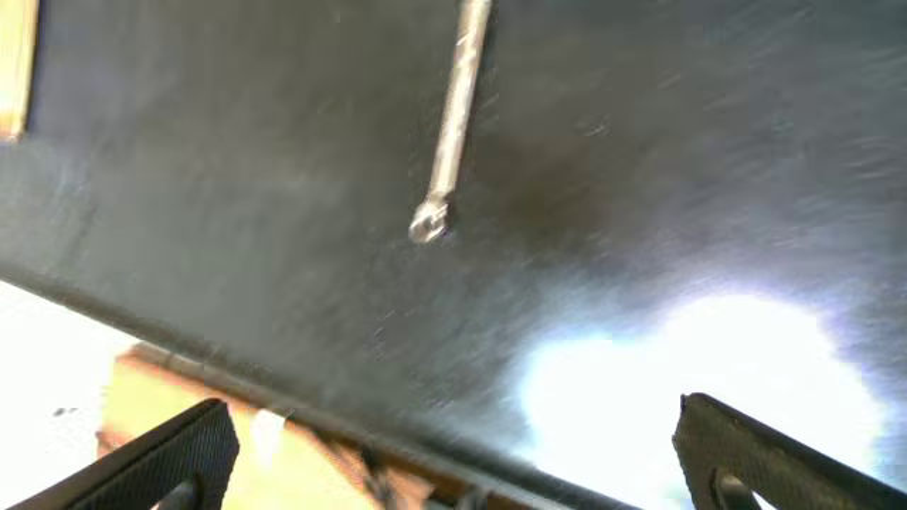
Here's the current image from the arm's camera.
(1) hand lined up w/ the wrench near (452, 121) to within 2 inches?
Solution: yes
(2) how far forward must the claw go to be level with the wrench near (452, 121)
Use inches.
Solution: Around 10.1 inches to go.
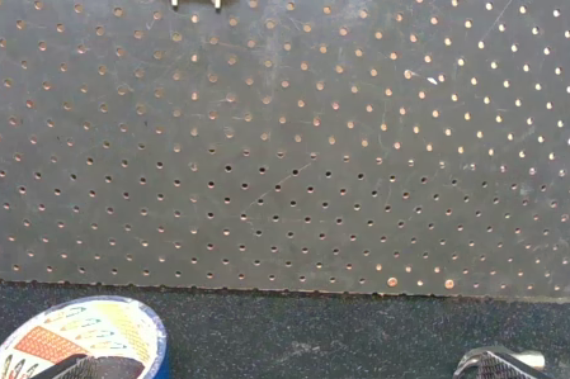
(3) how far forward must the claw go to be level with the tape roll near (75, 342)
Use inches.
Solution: Around 4.7 inches to go.
